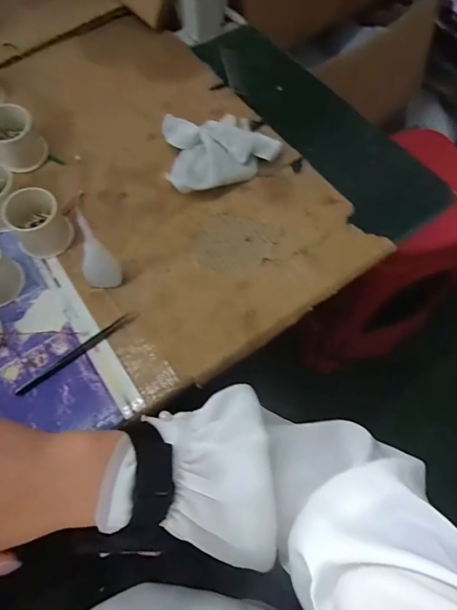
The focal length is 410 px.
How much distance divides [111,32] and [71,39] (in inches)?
2.29

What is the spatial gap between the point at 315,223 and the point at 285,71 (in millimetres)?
245

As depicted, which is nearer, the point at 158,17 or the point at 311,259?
the point at 311,259

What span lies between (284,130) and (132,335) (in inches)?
12.86

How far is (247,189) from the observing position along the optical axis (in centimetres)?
47.3

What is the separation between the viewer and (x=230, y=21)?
59.3 cm

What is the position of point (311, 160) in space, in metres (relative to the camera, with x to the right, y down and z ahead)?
(0.107, -0.186, 0.524)

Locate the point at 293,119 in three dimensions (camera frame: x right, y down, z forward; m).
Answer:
(0.082, -0.238, 0.520)

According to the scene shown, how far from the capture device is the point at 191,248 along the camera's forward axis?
43.5 cm

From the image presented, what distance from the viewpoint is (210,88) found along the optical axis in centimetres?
53.2

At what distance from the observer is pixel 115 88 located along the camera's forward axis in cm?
52.2

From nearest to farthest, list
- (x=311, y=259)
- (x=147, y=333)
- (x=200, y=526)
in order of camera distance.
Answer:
(x=200, y=526), (x=147, y=333), (x=311, y=259)

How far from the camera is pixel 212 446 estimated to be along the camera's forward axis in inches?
10.77

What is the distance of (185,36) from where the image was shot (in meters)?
0.584

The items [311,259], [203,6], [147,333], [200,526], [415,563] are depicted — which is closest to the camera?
[415,563]

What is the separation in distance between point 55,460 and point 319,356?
2.742 ft

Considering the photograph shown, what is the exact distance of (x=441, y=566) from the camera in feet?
0.741

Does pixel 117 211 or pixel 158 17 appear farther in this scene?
pixel 158 17

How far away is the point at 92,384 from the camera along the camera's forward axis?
14.52 inches

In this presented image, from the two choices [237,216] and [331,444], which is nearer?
[331,444]

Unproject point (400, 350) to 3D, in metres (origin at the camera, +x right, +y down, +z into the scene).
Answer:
(0.420, 0.109, 1.023)

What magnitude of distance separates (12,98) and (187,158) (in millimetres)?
253

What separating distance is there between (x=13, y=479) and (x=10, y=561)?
0.062 metres
